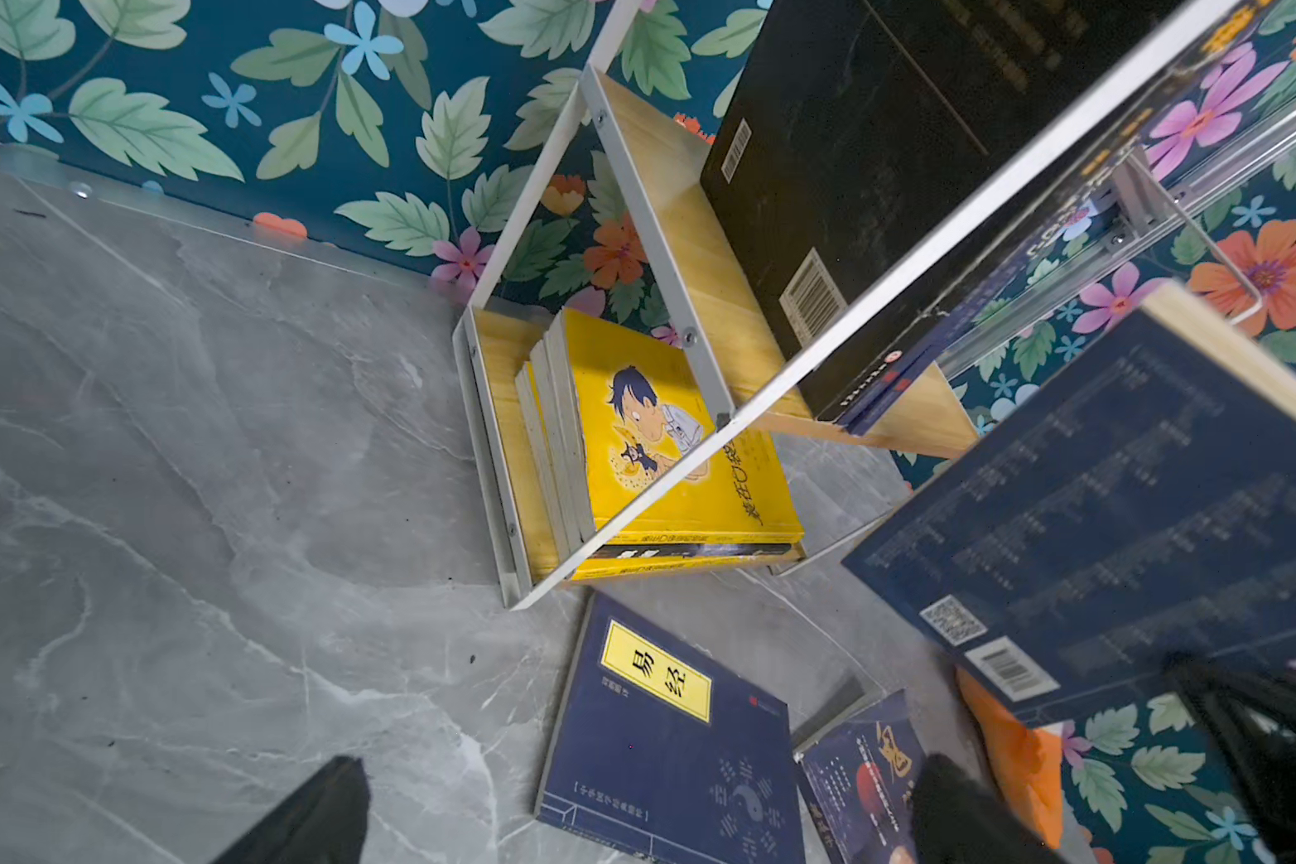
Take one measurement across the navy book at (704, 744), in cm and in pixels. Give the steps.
Real span ≈ 13.3 cm
Endpoints: (658, 863), (732, 673)
Span in pixels = √((732 − 658)² + (863 − 673)²) = 204 px
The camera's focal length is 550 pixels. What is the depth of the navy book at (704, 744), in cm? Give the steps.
Distance = focal length × real span ÷ span in pixels = 550 × 13.3 ÷ 204 = 35.9 cm
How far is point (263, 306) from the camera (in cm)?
34.5
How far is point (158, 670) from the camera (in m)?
0.23
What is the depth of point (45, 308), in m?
0.27
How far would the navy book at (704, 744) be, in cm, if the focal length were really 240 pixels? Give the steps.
Distance = focal length × real span ÷ span in pixels = 240 × 13.3 ÷ 204 = 15.6 cm
